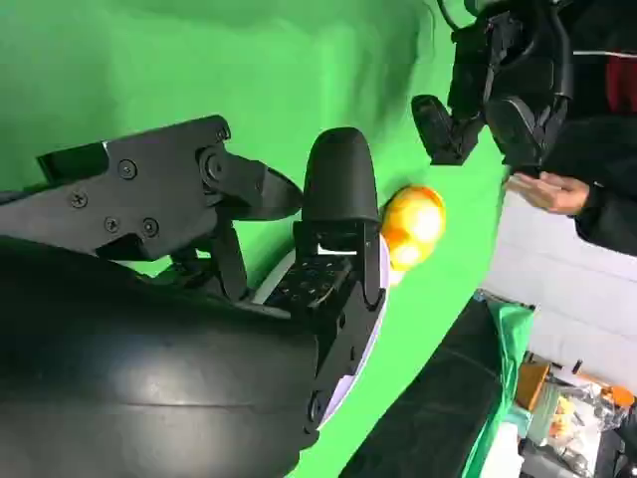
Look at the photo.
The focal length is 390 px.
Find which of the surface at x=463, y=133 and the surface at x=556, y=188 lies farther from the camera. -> The surface at x=556, y=188.
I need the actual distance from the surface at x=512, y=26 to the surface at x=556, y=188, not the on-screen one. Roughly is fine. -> ~46 centimetres.
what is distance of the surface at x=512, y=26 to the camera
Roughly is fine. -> ~25 centimetres.
